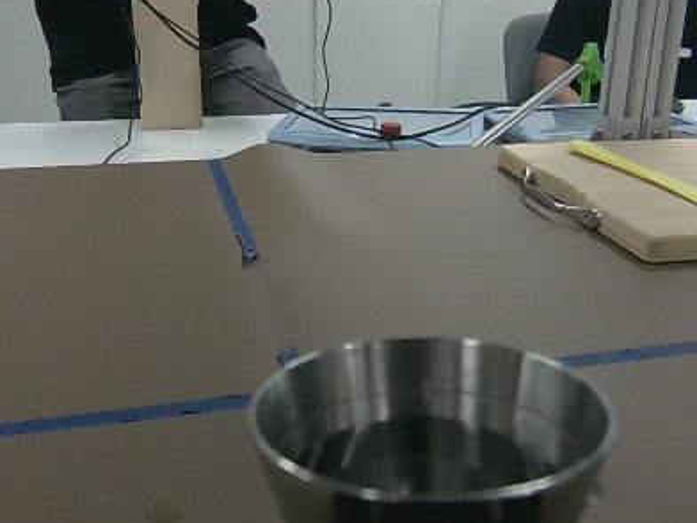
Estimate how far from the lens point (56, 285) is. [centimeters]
46 cm
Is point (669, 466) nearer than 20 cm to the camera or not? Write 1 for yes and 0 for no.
0
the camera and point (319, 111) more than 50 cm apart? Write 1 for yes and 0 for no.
1
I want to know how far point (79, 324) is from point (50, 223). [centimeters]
16 cm
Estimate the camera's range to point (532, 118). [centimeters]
126 cm
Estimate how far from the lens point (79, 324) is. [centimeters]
41 cm
